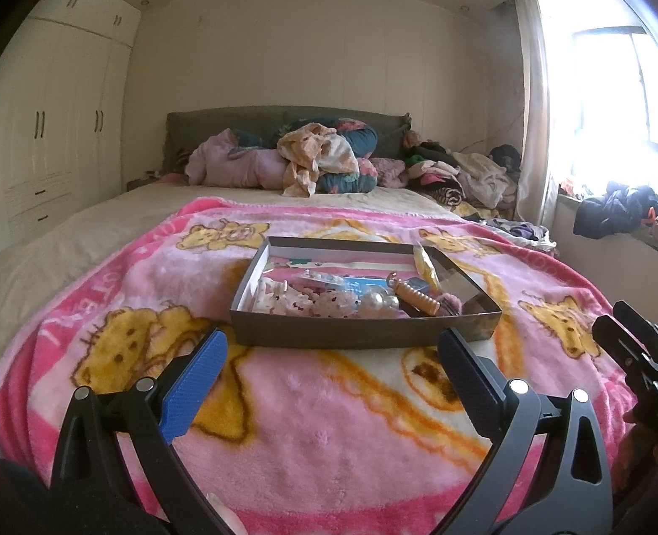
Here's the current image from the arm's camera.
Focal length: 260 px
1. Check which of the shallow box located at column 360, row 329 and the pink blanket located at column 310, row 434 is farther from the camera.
shallow box
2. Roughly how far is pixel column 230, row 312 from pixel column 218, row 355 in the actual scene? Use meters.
0.136
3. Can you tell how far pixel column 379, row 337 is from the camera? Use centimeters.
24.5
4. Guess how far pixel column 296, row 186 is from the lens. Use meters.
1.154
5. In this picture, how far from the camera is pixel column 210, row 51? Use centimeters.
163.2
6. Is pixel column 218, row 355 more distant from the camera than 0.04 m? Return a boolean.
True
